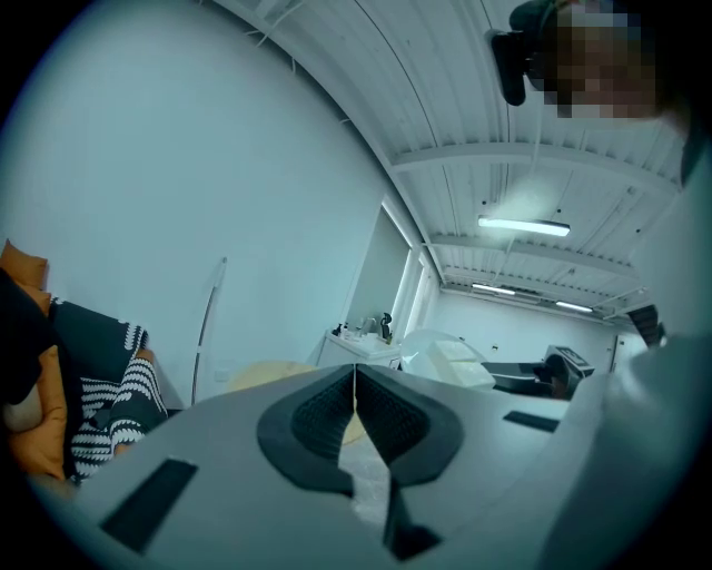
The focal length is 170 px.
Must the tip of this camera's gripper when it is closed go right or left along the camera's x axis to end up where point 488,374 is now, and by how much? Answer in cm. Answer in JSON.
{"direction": "right", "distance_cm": 14.0}

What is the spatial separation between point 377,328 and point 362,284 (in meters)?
0.835

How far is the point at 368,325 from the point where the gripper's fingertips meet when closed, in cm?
193.0

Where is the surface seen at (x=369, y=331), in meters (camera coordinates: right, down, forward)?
(0.196, 0.638, 2.230)

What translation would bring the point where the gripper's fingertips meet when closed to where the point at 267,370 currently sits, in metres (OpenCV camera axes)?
(-0.414, 0.344, 0.566)

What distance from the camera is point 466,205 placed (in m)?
2.060

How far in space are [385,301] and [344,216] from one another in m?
1.627

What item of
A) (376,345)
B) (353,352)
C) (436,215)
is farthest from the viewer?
(436,215)

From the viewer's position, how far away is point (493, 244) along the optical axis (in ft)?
8.177

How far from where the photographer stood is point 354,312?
2063 millimetres

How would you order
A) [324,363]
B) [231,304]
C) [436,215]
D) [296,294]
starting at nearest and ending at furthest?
[231,304], [296,294], [324,363], [436,215]

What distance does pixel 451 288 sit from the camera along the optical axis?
496.6cm

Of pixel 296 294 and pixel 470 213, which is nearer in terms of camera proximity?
pixel 296 294

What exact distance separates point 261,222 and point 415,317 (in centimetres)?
384.7

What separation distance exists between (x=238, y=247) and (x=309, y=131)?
1048 mm

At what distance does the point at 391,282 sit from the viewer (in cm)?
275.8

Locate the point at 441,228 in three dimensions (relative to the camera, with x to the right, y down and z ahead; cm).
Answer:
(161.8, -105.4, 289.2)

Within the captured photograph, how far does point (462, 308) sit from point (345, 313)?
4682 mm

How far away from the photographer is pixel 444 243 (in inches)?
118.72

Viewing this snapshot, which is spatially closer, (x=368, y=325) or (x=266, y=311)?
(x=266, y=311)

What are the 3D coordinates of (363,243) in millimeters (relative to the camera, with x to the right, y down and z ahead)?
(84, -445, 1780)

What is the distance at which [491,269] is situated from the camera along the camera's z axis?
3636 millimetres

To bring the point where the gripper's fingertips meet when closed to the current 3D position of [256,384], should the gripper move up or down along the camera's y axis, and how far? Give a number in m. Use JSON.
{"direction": "down", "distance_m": 0.334}

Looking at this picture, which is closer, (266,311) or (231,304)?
(231,304)

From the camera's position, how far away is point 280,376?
0.664 metres

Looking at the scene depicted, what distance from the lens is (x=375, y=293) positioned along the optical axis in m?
2.405

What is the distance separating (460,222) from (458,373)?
10.111 feet
